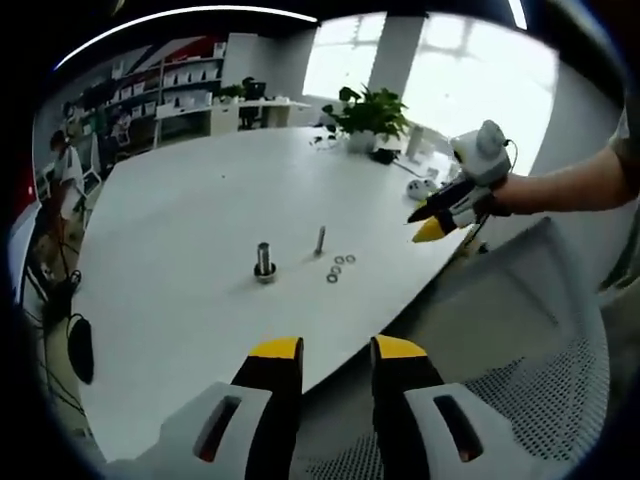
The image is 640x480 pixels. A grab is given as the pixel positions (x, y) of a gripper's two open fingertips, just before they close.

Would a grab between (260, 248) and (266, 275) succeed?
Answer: Yes

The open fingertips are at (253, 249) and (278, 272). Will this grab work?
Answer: Yes

